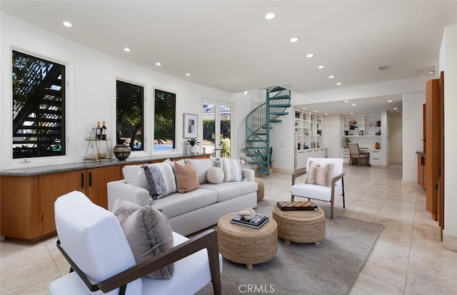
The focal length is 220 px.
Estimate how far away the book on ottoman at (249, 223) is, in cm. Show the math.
Edge pixels: (234, 216), (265, 223)
True span ≈ 32.4 cm
Span in the image = √((265 - 234)² + (223 - 216)²) = 32 px
Distance from the camera = focal length × true span / span in the image = 220 × 32.4 / 32 = 222.8 cm
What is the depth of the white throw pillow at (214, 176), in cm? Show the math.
Edge pixels: (206, 175), (224, 175)
True span ≈ 29.6 cm
Span in the image = 224 - 206 = 18 px
Distance from the camera = focal length × true span / span in the image = 220 × 29.6 / 18 = 361.8 cm
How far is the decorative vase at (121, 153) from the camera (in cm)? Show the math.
Edge pixels: (113, 152), (131, 152)
True span ≈ 32.4 cm
Span in the image = 131 - 113 = 18 px
Distance from the camera = focal length × true span / span in the image = 220 × 32.4 / 18 = 396.0 cm
